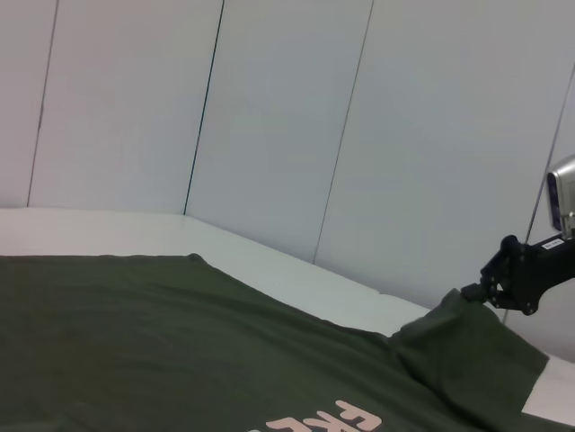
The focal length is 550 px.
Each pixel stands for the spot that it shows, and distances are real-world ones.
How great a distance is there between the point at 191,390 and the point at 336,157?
68.8 centimetres

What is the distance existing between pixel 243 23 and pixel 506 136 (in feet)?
2.013

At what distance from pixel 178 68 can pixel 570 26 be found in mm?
750

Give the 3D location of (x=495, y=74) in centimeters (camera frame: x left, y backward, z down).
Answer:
(-35.3, -91.2, -24.0)

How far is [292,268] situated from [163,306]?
15.45 inches

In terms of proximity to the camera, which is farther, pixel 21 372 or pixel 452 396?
pixel 452 396

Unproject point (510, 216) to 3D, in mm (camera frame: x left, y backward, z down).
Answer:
(-372, -896, -5)

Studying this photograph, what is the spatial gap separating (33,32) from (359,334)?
750mm

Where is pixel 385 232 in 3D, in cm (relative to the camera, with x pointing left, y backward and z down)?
(-19.4, -101.9, 2.5)

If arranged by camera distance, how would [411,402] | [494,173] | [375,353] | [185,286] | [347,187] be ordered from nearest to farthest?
[411,402]
[375,353]
[185,286]
[494,173]
[347,187]

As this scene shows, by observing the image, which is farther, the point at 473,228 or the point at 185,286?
the point at 473,228

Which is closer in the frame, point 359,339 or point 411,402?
point 411,402

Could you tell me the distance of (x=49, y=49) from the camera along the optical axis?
0.981m

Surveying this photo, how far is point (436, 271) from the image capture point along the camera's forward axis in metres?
0.964

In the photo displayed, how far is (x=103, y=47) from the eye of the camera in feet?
3.456

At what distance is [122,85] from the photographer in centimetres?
110.1

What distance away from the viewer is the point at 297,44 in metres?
1.129

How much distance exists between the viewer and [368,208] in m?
1.039

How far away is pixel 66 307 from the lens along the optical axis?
0.596 metres

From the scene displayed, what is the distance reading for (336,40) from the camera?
42.55 inches

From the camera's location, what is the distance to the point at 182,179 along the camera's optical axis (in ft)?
4.168

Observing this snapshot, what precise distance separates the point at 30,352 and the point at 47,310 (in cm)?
10.3

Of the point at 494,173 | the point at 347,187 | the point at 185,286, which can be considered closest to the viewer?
the point at 185,286
